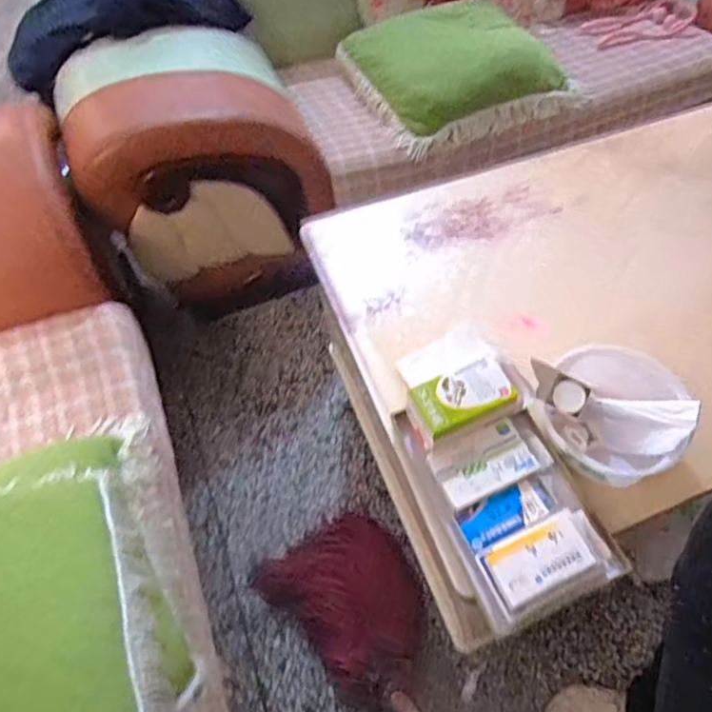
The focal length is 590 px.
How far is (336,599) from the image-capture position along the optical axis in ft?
3.581

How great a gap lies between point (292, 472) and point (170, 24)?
1.120 m

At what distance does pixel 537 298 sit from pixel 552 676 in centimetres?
67.0

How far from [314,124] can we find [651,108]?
0.937 m

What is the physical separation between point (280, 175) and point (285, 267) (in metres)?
0.273

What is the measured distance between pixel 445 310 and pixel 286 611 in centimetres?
65.6

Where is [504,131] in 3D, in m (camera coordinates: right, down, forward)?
(0.386, -0.582, 1.472)

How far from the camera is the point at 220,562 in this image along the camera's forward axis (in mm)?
1218

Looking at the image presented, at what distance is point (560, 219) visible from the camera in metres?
1.050

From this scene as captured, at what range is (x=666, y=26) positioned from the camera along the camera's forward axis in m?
1.678

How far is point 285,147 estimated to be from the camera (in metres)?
1.299

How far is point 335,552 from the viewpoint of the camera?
3.805ft

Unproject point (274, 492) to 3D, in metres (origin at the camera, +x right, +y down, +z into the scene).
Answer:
(-0.171, 0.295, 1.300)

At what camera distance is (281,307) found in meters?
1.610

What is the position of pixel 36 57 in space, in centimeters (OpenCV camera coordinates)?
(-76.2, -72.1, 148.0)

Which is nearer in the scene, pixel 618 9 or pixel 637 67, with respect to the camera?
pixel 637 67

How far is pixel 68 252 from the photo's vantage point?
1.195m

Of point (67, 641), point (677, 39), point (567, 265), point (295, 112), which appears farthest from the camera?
point (677, 39)

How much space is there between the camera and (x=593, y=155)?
1.064 m

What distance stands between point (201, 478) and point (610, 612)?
2.903 feet

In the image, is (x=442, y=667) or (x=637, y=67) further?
(x=637, y=67)

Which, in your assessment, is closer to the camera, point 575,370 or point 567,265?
point 575,370

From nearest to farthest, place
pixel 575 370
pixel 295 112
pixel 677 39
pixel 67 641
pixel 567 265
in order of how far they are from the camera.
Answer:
pixel 67 641, pixel 575 370, pixel 567 265, pixel 295 112, pixel 677 39
